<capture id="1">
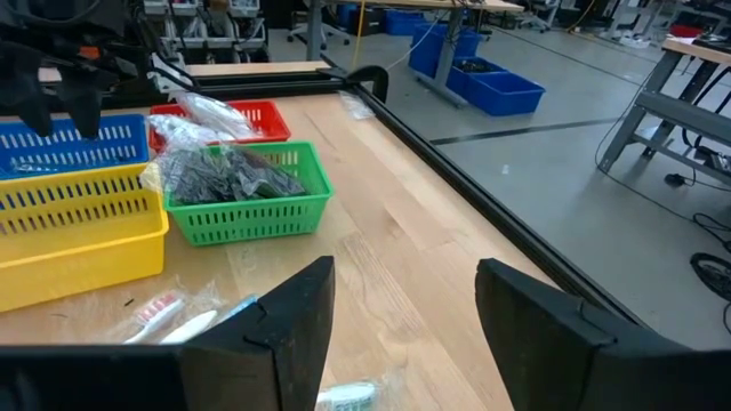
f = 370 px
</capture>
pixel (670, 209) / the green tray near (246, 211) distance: 2.62m
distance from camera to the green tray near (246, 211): 0.34m
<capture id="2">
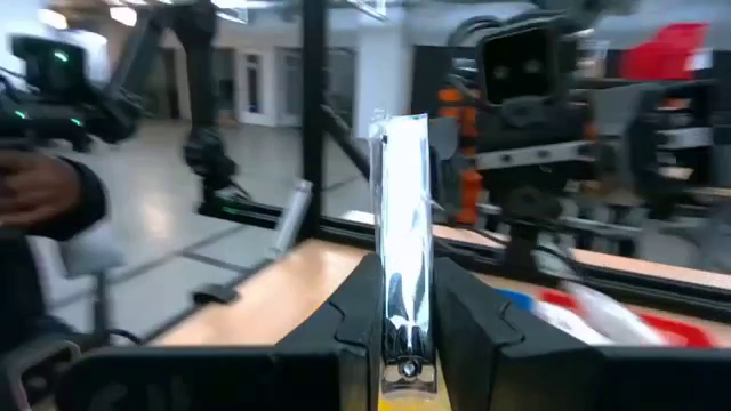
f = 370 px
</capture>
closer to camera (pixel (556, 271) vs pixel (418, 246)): pixel (418, 246)
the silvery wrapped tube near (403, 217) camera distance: 0.10m
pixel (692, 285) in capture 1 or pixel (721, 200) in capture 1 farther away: pixel (721, 200) in capture 1
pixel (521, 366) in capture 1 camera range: 0.08m
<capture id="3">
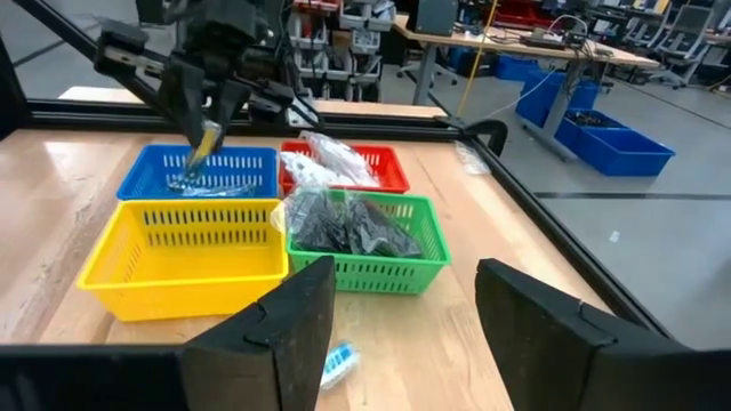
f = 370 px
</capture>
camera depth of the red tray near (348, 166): 0.45m
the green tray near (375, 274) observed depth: 0.34m
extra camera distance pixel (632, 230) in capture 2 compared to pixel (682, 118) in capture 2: 1.66m
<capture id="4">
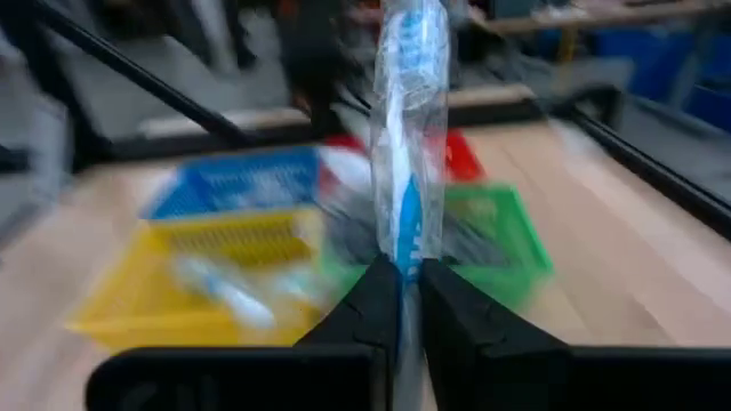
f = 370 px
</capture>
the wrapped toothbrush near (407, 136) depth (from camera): 0.11m
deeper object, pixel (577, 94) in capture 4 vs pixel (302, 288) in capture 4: pixel (577, 94) in capture 4
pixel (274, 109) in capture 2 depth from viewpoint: 5.18m
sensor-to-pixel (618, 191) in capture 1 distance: 2.23m
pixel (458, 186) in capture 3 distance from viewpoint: 0.57m
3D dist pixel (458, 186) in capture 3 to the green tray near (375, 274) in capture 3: 0.28m
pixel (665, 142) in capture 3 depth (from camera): 3.38m
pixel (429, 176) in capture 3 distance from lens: 0.58m
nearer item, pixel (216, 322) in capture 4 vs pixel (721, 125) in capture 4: pixel (216, 322) in capture 4
